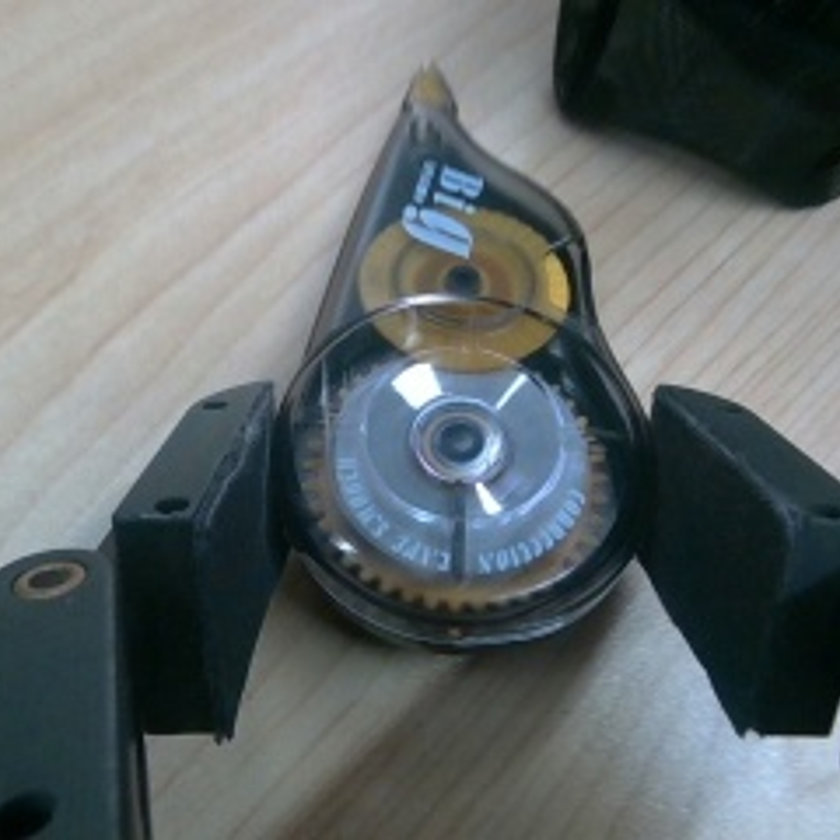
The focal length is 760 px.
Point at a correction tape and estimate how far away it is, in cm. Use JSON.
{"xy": [467, 446], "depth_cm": 8.9}
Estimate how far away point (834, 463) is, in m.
0.119
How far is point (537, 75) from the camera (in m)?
0.148
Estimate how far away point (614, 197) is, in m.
0.137
